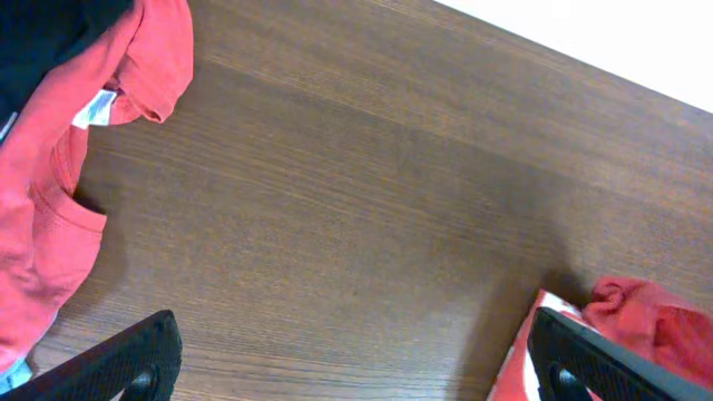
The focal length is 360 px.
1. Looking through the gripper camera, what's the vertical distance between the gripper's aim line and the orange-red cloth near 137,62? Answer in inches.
1.8 up
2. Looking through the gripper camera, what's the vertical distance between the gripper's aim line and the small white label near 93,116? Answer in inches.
0.2 up
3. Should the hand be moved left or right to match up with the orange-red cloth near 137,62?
left
